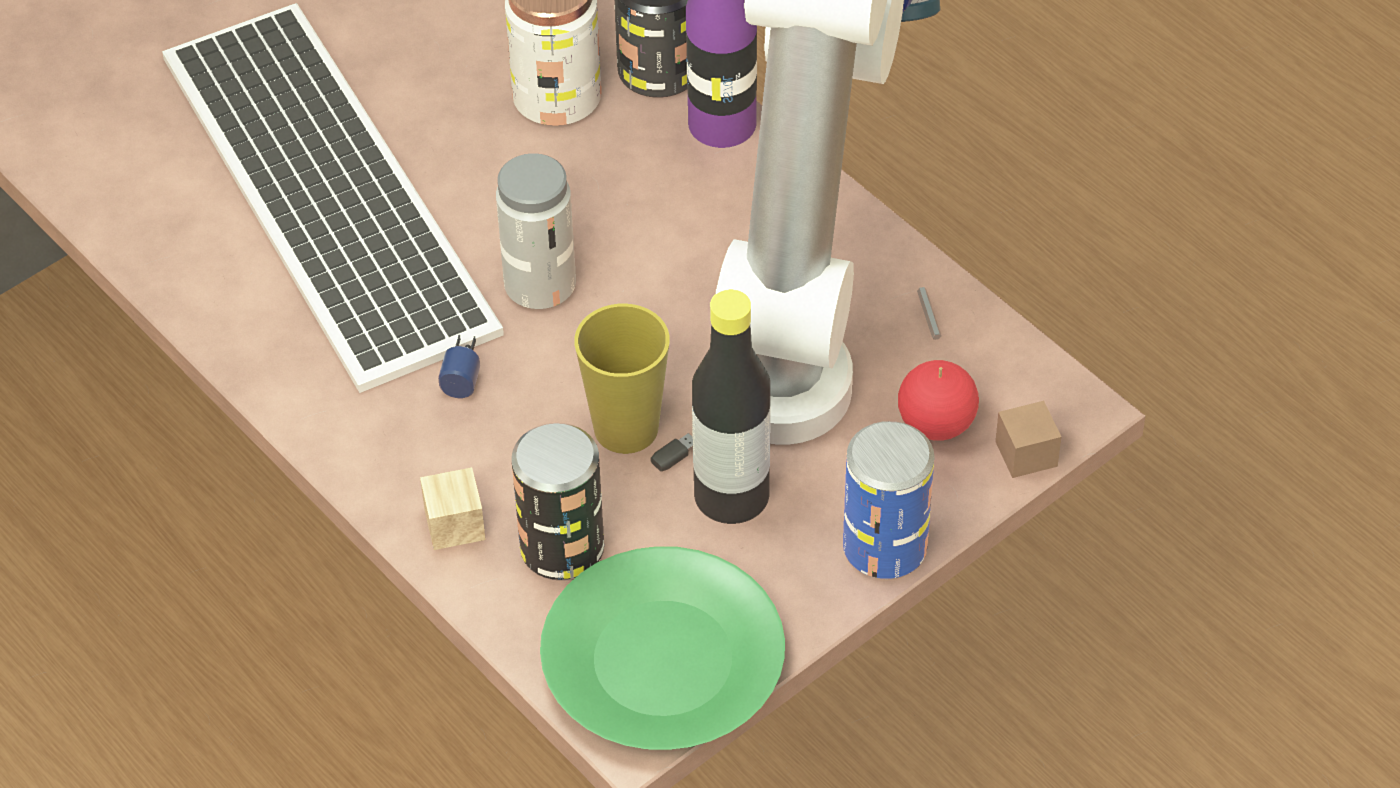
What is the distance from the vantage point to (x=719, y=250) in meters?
2.619

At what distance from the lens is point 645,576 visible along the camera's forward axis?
2.393 m

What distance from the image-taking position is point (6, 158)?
2.695 meters

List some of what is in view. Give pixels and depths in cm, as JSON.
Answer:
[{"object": "can", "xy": [887, 499], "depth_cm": 231.9}, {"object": "plug", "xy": [459, 370], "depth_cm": 249.5}]

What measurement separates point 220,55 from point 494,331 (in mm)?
408

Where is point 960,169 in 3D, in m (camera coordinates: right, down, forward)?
(0.310, -0.267, 3.681)

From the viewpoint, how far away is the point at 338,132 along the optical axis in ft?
8.815

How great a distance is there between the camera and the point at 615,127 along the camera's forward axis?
2711 mm

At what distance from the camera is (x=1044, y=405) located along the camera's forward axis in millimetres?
2461

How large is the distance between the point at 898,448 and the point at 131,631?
48.28 inches

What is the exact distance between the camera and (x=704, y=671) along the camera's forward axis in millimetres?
2347

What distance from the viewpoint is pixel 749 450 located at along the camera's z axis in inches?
93.33

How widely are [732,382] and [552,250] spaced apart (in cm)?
27.3

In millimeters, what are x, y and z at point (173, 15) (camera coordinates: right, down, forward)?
(-477, -343, 2804)

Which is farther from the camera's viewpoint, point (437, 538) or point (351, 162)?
point (351, 162)

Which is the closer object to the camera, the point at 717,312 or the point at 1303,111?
the point at 717,312

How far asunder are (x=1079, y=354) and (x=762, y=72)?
0.572 meters

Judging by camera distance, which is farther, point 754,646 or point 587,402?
point 587,402
